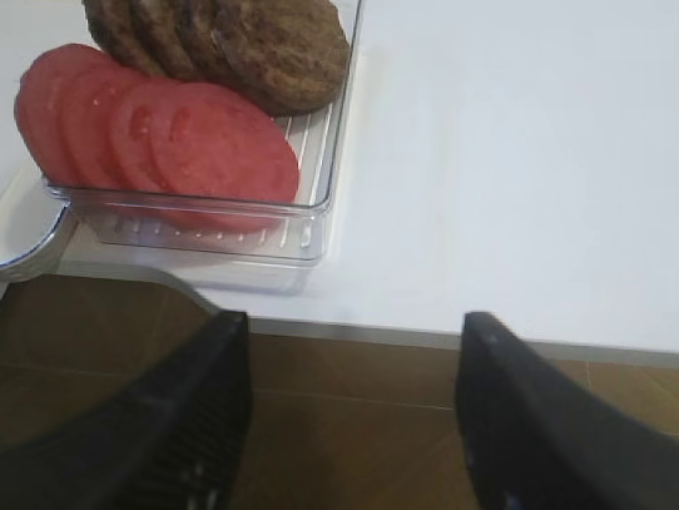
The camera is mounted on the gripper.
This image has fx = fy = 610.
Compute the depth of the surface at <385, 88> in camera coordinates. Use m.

0.386 m

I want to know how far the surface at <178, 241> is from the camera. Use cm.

31.6 cm

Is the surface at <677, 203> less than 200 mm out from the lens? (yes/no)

no

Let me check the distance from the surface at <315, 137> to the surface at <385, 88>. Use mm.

61 mm

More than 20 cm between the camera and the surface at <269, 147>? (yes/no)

yes

